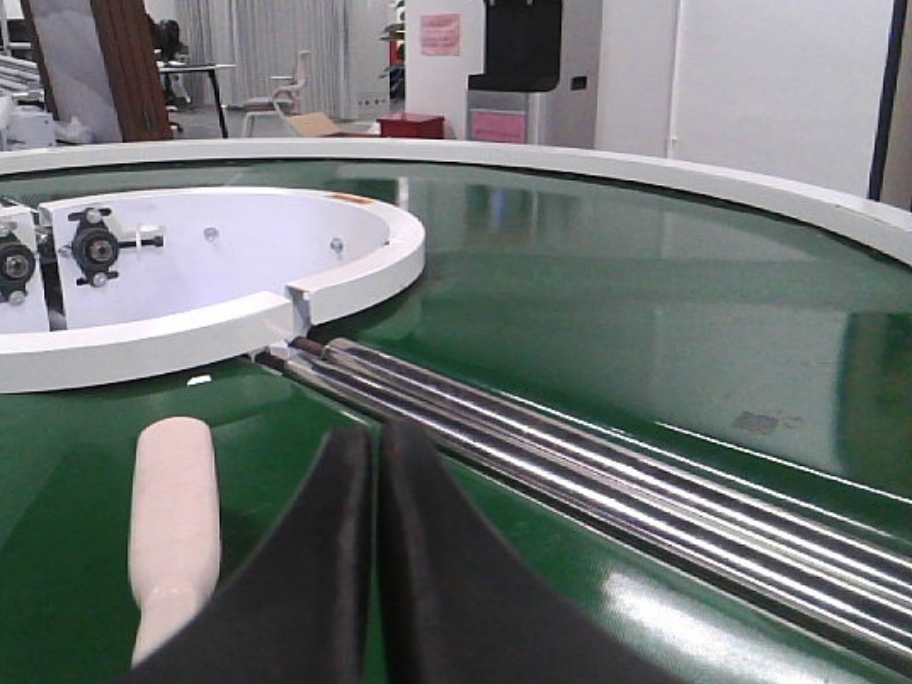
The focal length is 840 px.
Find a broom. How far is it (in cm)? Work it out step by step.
Location: (177, 524)
Edges: (128, 541), (222, 541)
Span in pixels = 222 - 128 = 94 px
Actual span: about 3.8 cm
Distance from the camera = focal length * actual span / span in pixels = 840 * 3.8 / 94 = 34.0 cm
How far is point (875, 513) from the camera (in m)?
0.444
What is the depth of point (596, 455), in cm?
51.1
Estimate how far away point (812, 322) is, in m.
0.715
